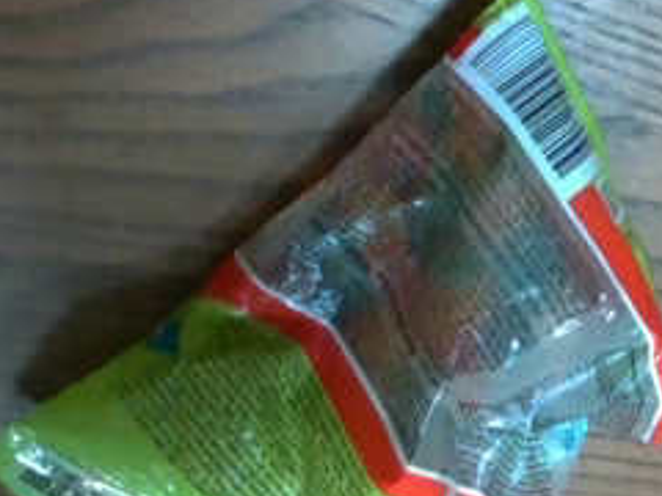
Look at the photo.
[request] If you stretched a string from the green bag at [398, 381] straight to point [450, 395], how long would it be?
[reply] Approx. 0.012 meters
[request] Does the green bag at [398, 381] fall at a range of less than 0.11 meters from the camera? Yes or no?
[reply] No
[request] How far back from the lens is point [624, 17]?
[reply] Approx. 0.213 meters
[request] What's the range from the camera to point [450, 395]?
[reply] Approx. 0.190 meters
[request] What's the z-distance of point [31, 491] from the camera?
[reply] Approx. 0.215 meters
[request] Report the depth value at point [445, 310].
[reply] Approx. 0.188 meters
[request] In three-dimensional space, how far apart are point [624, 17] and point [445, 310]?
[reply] Approx. 0.087 meters
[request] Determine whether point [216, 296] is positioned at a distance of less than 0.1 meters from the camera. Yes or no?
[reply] No
